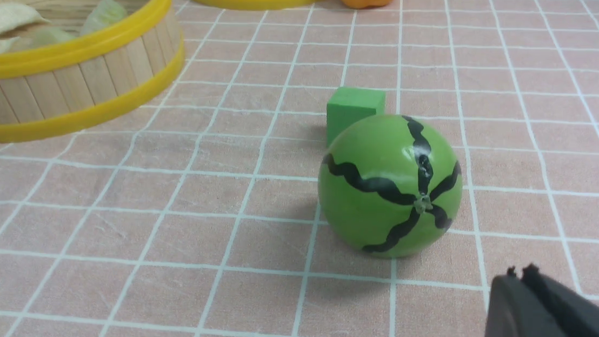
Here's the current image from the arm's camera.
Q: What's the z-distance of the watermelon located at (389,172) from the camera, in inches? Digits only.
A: 9.4
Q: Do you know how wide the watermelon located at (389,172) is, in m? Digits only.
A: 0.075
